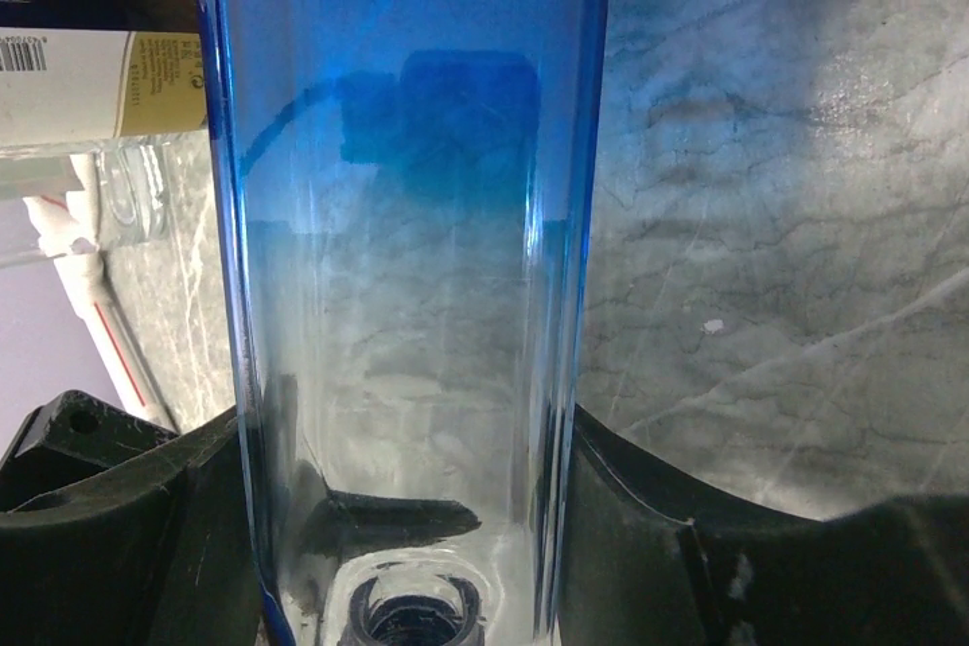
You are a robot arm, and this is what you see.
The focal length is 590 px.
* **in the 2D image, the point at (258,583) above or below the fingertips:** below
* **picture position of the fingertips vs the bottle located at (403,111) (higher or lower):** lower
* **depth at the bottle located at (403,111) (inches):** 3.6
